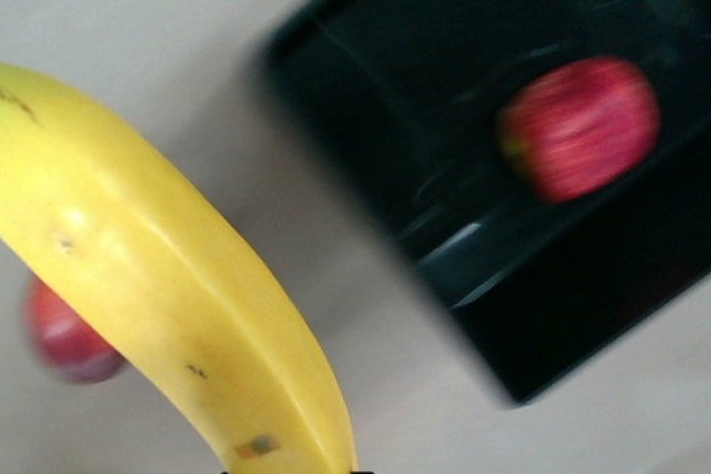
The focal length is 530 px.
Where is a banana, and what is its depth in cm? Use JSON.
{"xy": [103, 219], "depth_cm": 10.2}
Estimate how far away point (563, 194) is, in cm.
32.2
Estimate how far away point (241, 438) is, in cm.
12.9
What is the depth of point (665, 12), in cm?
31.9
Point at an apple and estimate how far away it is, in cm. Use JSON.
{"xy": [581, 124], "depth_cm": 29.3}
